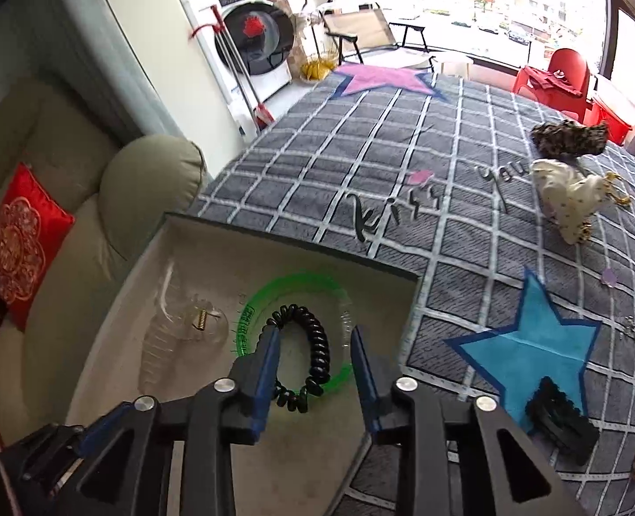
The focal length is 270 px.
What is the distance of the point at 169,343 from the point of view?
16.7 cm

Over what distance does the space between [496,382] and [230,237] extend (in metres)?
0.198

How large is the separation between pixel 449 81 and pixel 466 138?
17.5 cm

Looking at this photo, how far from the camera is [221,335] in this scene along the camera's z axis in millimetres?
171

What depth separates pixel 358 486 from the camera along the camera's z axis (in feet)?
0.361

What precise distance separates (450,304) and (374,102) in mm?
269

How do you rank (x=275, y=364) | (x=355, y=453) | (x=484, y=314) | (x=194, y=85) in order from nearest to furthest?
(x=275, y=364)
(x=355, y=453)
(x=484, y=314)
(x=194, y=85)

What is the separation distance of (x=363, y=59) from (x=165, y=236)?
139.1 cm

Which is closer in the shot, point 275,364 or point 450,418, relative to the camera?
point 450,418

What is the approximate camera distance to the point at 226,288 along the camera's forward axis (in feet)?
0.614

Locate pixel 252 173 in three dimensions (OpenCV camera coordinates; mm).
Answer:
(-65, -87, 264)

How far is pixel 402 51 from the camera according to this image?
1152mm

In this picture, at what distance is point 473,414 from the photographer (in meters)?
0.062

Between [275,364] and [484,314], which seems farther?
[484,314]

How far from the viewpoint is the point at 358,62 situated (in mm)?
1065

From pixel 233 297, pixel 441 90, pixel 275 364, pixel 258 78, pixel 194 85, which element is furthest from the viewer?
pixel 258 78

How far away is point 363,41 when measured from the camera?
44.38 inches

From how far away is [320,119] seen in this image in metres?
0.297

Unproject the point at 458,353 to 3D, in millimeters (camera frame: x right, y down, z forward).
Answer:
(84, 56, 139)

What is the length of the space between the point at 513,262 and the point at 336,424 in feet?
0.528

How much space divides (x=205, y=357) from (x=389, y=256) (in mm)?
144

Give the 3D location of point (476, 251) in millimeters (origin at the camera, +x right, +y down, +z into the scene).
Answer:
(113, -5, 170)

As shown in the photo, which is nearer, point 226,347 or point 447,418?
point 447,418
